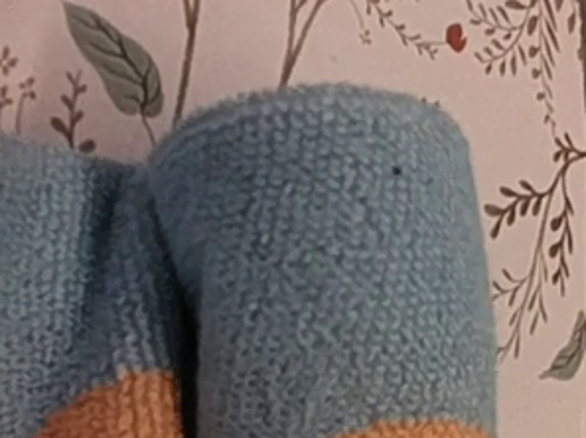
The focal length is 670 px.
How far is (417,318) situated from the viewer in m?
0.069

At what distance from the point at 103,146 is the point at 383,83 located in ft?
0.211

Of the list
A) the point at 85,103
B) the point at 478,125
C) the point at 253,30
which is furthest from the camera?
the point at 478,125

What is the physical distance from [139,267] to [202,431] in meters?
0.020

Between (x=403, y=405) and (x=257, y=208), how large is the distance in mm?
25

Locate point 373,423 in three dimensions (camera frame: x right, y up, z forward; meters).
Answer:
(0.008, -0.021, 0.066)

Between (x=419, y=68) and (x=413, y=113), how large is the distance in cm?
8.1

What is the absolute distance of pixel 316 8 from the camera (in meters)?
0.135

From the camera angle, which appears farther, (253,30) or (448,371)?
(253,30)

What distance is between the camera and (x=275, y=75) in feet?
0.411

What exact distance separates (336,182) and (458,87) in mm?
98

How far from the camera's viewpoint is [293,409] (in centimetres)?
6.6

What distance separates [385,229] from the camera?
69 mm

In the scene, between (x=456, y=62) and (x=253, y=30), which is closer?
(x=253, y=30)

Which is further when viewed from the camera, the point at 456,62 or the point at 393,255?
the point at 456,62

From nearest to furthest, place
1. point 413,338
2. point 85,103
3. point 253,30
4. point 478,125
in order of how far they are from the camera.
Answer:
1. point 413,338
2. point 85,103
3. point 253,30
4. point 478,125

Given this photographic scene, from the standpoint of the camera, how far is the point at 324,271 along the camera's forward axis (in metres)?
0.067

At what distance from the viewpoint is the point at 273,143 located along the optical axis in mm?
69

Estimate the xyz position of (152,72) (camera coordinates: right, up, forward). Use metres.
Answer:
(-0.024, 0.025, 0.110)

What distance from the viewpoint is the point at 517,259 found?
15.6cm

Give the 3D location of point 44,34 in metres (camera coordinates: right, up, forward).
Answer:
(-0.040, 0.030, 0.101)

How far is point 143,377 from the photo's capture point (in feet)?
0.228

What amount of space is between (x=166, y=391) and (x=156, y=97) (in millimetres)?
56
